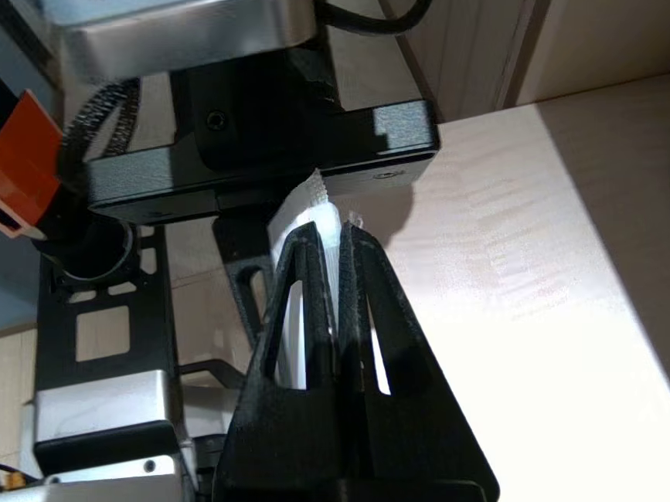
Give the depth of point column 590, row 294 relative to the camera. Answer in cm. around 34.9cm
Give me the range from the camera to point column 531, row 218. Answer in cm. around 37.6cm
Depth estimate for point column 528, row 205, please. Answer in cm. around 38.0cm
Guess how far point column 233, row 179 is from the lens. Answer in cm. around 15.5cm
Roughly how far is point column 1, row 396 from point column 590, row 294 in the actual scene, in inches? around 50.3in
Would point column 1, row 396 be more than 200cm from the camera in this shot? no
